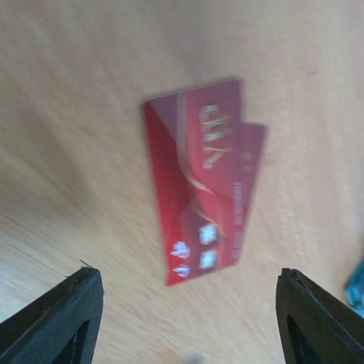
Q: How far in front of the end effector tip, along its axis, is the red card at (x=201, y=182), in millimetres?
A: 56
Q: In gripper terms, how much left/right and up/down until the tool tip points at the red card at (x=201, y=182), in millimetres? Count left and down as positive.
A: (-5, -9)
